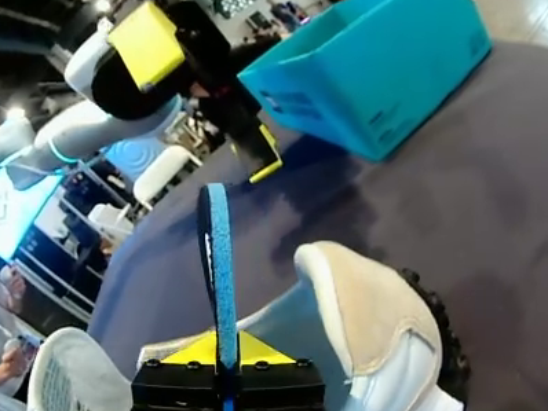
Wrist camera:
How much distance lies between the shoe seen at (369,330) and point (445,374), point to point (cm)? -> 9 cm
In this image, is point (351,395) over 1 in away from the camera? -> Yes
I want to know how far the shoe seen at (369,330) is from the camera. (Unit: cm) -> 8 cm
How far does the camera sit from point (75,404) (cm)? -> 7 cm
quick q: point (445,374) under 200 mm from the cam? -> Yes
